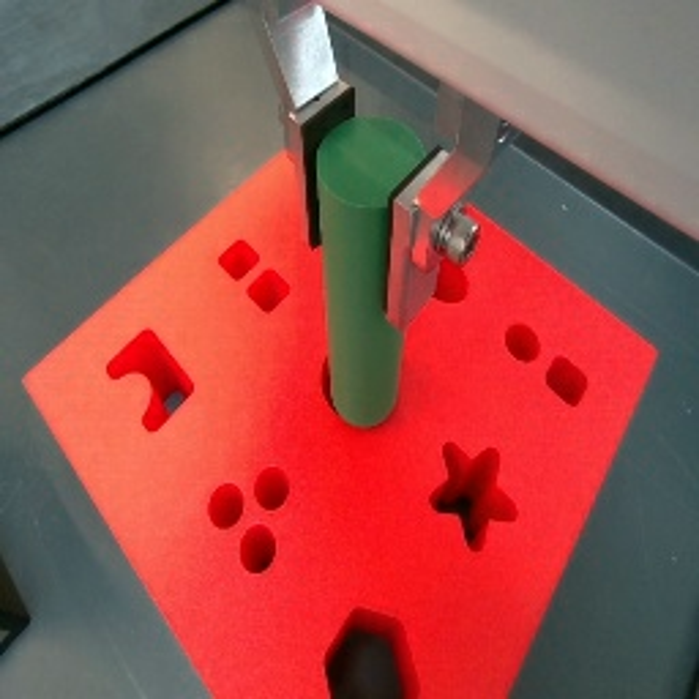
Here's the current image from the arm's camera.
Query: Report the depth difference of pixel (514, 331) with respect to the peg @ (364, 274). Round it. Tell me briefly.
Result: by 9 cm
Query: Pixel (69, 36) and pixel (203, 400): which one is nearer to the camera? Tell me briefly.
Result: Pixel (203, 400) is closest.
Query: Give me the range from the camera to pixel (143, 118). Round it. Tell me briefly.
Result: 36 cm.
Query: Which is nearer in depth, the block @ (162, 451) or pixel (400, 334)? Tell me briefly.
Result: Should be pixel (400, 334).
